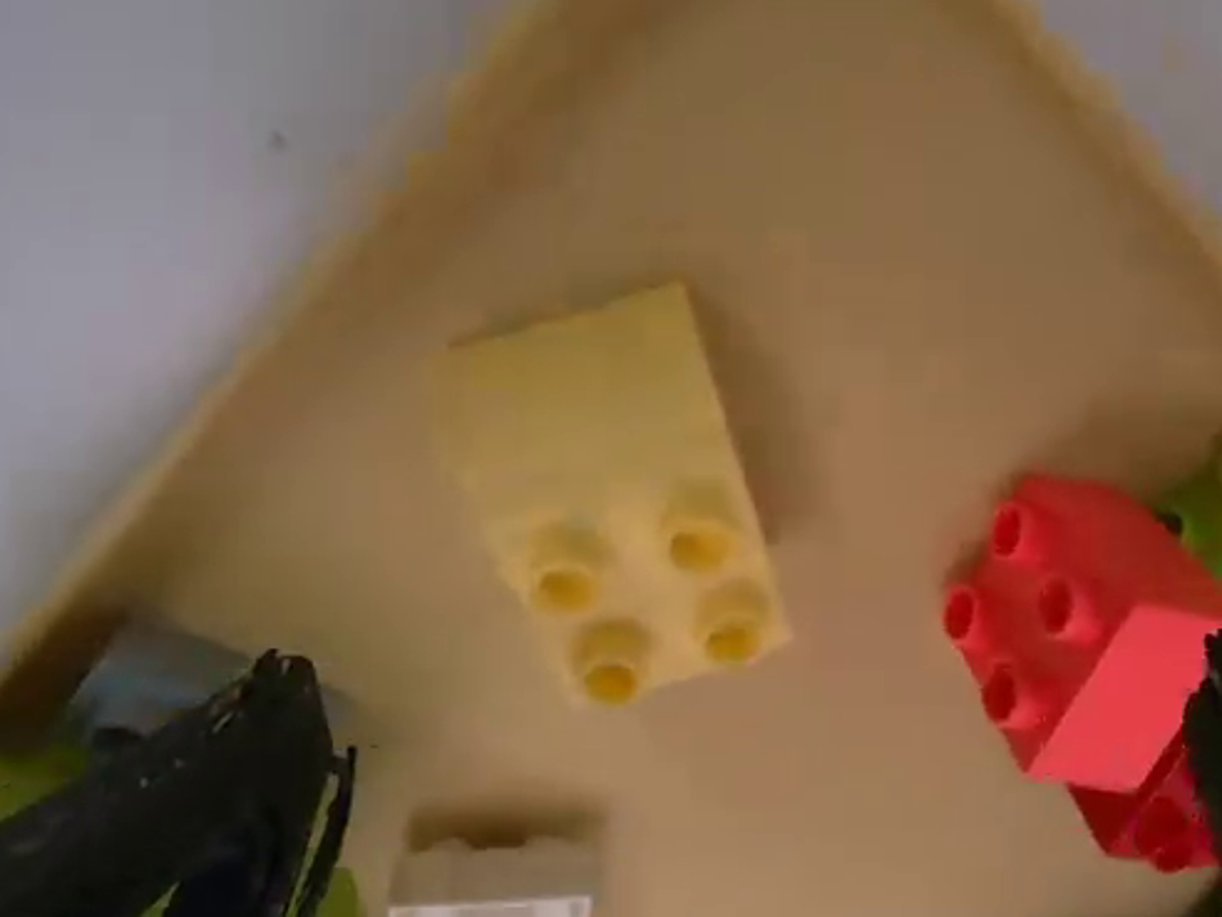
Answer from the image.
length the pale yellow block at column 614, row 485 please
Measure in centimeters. 5.0 centimetres.
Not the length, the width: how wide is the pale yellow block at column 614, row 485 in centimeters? 3.1 centimetres.
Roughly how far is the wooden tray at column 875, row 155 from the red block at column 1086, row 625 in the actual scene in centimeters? 6.6 centimetres.
